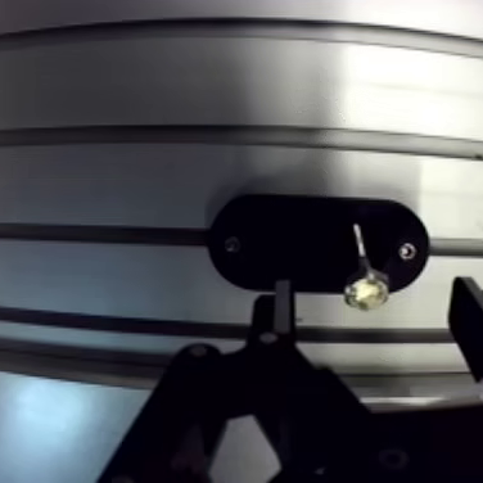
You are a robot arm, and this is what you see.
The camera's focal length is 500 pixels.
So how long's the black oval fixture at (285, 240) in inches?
4
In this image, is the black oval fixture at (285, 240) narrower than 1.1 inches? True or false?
false
